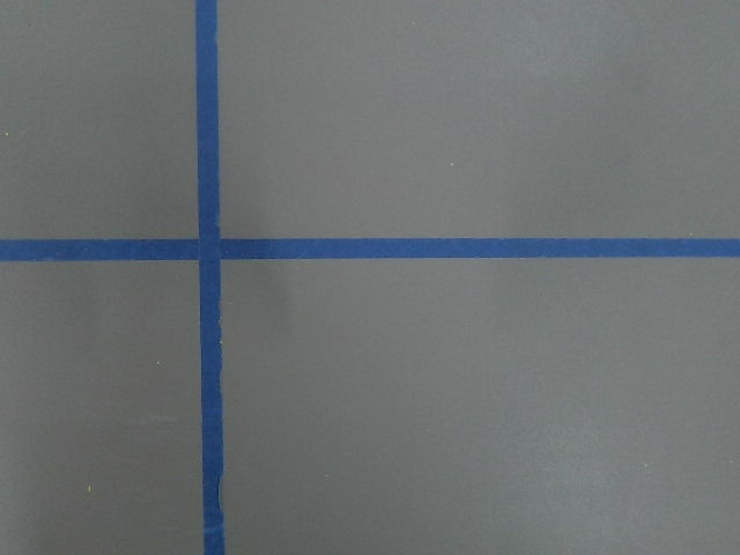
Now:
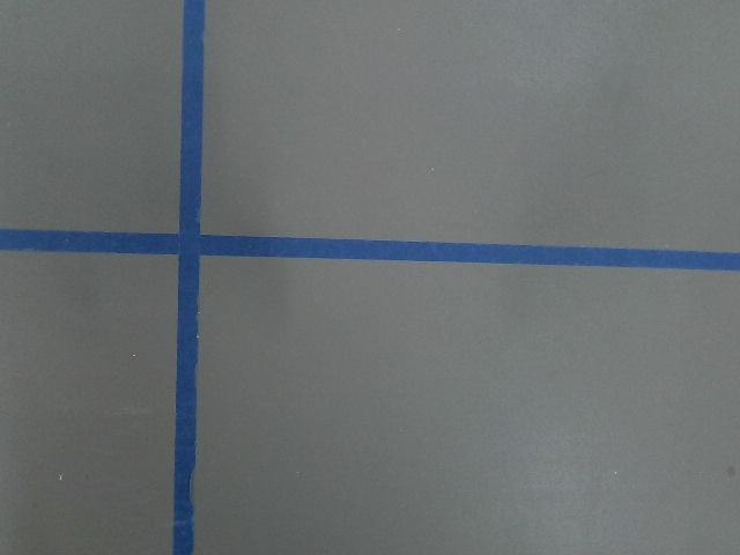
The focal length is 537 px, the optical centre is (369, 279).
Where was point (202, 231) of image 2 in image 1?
[222, 235]
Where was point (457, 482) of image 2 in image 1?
[486, 480]
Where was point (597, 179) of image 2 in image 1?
[618, 169]
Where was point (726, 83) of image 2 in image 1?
out of view
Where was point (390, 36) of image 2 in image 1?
[405, 30]
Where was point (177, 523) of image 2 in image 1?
[207, 530]
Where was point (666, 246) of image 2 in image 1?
[690, 235]
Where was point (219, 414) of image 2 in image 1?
[245, 419]
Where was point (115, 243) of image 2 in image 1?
[134, 250]
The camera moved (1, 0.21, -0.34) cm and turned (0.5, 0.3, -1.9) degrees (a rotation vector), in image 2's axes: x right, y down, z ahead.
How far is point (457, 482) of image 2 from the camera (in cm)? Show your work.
Same point in image 1: (486, 480)
Lens distortion: small
With the camera's turn undone = (486, 480) rotated by (-0.5, -0.3, 1.9) degrees = (477, 489)
Parallax in x = 477 - 457 = 20 px
Pixels from centre = 477 - 369 = 108 px
Depth = (focal length * move right - pixels from centre * move ahead) / parallax = (537 * 1 - 108 * (-0.34)) / 20 = (537 - (-36.72)) / 20 = 573.72 / 20 = 28.7 cm
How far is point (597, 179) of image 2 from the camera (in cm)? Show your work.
Same point in image 1: (618, 169)
Lens distortion: small
With the camera's turn undone = (618, 169) rotated by (-0.5, -0.3, 1.9) degrees = (618, 182)
Parallax in x = 618 - 597 = 21 px
Pixels from centre = 618 - 369 = 249 px
Depth = (focal length * move right - pixels from centre * move ahead) / parallax = (537 * 1 - 249 * (-0.34)) / 21 = (537 - (-84.66)) / 21 = 621.66 / 21 = 29.6 cm
